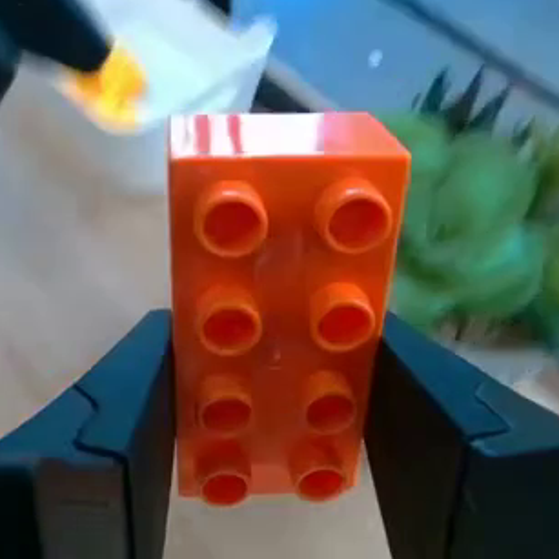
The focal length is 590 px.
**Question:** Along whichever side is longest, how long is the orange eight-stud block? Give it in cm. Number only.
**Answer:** 6.3

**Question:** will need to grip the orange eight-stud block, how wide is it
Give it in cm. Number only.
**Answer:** 3.1

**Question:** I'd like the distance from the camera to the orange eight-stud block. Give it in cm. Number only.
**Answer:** 7.9

